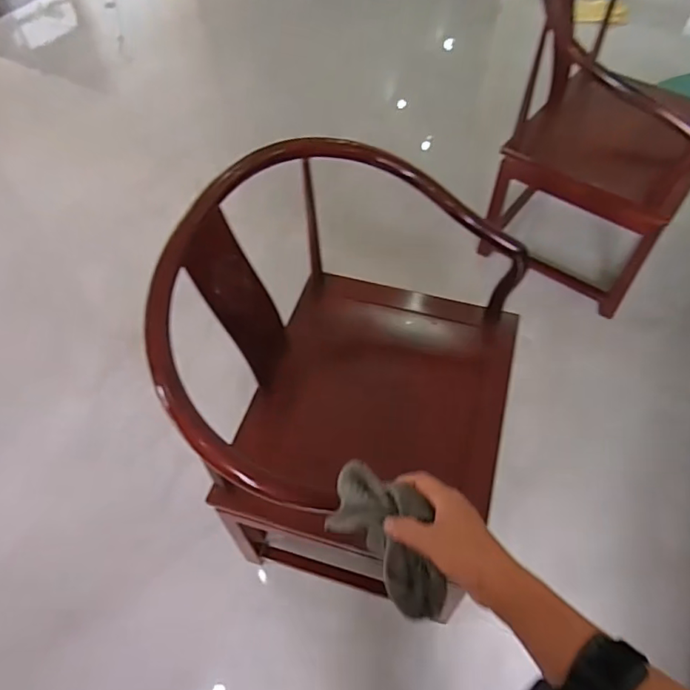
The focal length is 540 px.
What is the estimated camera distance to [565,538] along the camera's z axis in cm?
145.2

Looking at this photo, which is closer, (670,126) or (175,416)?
(175,416)

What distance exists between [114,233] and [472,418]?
6.150 ft

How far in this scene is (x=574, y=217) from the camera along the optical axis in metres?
1.923

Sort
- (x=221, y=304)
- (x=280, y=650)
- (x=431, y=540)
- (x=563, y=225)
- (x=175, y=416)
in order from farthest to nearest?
(x=563, y=225) → (x=280, y=650) → (x=221, y=304) → (x=175, y=416) → (x=431, y=540)

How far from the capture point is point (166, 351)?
2.308 ft

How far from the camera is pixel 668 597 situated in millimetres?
1335

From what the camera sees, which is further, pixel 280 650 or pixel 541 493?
pixel 541 493

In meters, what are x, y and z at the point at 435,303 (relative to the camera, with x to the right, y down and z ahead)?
(0.329, -0.150, 1.948)

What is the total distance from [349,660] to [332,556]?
0.228 m

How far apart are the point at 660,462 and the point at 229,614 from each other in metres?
1.291

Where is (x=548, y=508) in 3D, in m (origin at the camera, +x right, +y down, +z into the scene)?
(0.561, 0.449, 1.489)

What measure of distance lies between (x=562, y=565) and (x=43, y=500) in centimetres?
137.5

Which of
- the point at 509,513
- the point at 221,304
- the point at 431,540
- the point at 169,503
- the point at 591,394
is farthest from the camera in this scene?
the point at 591,394

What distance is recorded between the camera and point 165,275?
76.0 cm

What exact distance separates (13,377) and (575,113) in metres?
1.968

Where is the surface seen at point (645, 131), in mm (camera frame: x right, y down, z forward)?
(767, -546, 1357)

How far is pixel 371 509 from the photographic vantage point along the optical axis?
0.514m

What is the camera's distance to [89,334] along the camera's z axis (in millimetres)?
1625

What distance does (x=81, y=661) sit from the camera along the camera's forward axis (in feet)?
4.278

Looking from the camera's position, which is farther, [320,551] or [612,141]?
[612,141]

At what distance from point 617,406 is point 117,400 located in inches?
59.69

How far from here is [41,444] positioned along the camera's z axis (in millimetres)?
1501
